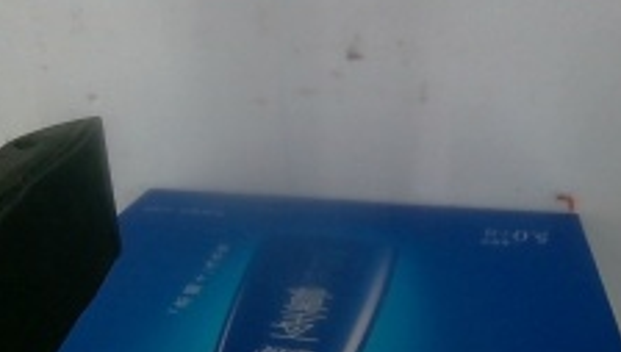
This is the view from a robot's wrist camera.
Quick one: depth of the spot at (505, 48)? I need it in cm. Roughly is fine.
The camera is 29 cm from the spot at (505, 48).
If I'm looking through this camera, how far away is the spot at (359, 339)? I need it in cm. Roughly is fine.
Close to 23 cm.
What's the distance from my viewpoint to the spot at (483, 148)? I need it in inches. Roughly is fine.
Around 12 in.
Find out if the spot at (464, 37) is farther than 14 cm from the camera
Yes
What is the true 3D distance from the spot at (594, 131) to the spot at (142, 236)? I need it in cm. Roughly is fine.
About 23 cm, straight-line.
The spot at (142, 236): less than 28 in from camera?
Yes
